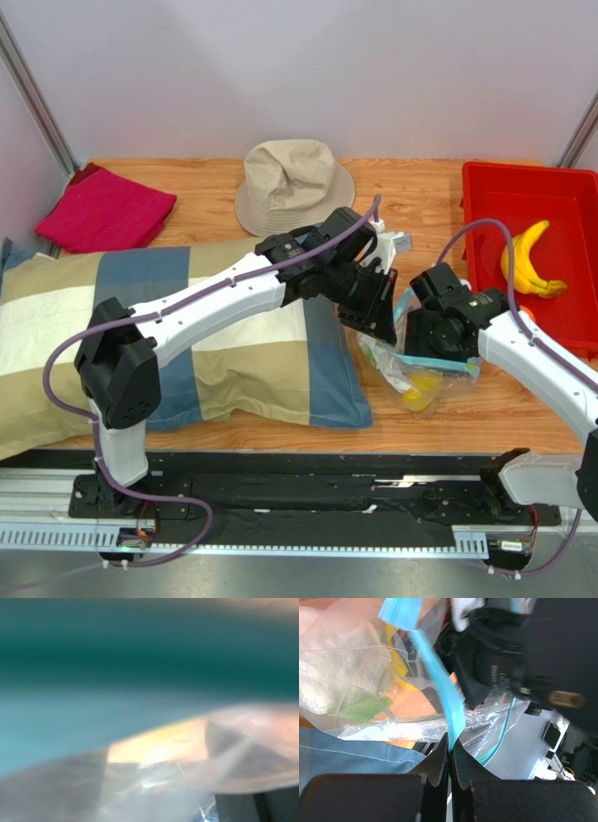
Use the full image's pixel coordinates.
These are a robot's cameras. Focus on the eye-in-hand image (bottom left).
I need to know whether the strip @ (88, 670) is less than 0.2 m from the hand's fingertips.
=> Yes.
